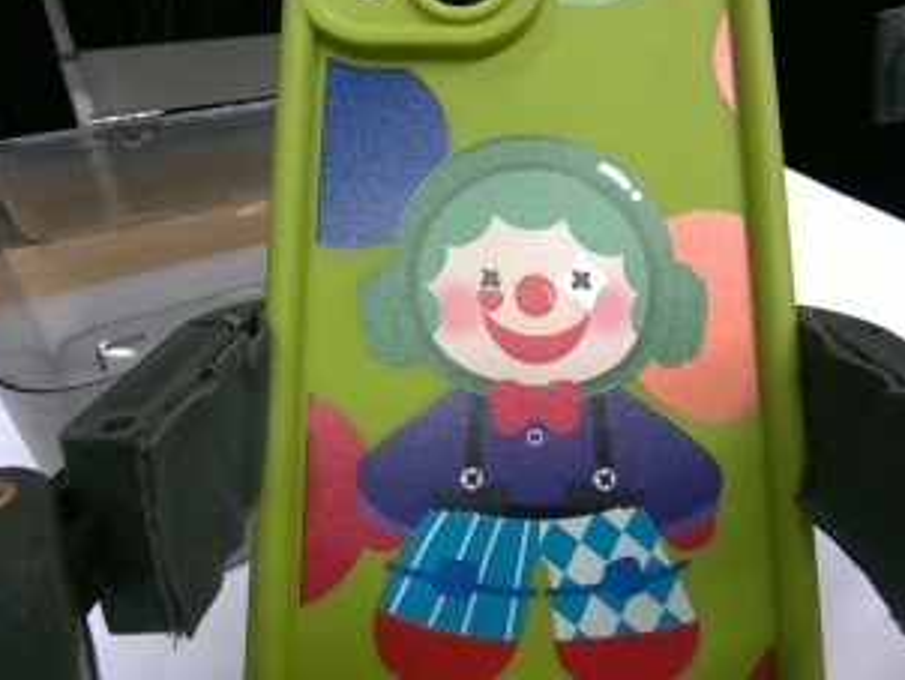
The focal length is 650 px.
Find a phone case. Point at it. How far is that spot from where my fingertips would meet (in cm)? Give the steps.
Where the fingertips would meet: pixel (520, 364), depth ≈ 11.4 cm
Phone case: pixel (528, 522), depth ≈ 8.0 cm
Ahead = object depth - fingertip depth = 8.0 - 11.4 = -3.4 cm
Right of the fingertips ≈ -0.2 cm
Down from the fingertips ≈ 1.7 cm
Straight-line distance = sqrt(ahead^2 + right^2 + down^2) = sqrt((-3.4)^2 + (-0.2)^2 + 1.7^2) = 3.8 cm
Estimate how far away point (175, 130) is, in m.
0.297
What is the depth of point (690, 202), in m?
0.088
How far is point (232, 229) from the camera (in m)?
0.365
